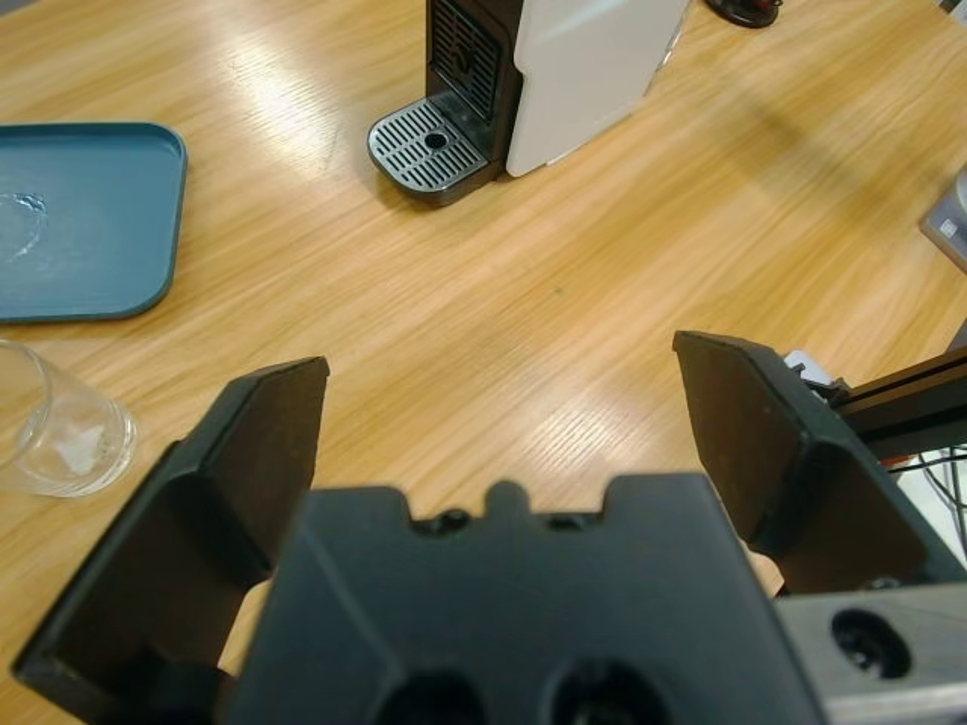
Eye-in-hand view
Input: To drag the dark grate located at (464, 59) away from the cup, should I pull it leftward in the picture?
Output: no
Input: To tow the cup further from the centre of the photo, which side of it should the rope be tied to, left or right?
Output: left
